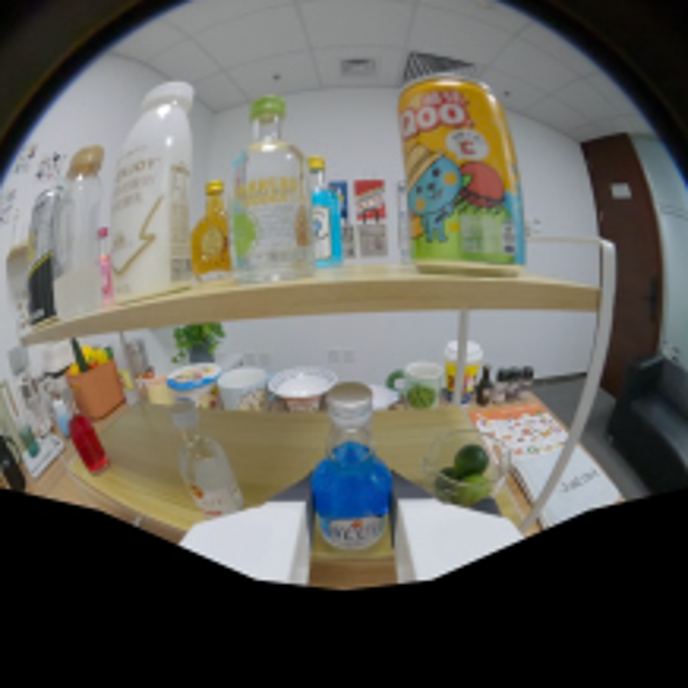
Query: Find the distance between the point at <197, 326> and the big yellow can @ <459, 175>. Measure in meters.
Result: around 1.459 meters
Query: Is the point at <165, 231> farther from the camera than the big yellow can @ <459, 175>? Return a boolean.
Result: true
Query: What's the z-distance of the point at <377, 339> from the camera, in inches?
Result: around 80.1 inches
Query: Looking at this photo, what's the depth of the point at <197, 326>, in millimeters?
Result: around 1296 millimeters
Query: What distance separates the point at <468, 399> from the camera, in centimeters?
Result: around 58.9 centimeters
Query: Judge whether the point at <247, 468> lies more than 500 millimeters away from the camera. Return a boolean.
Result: false
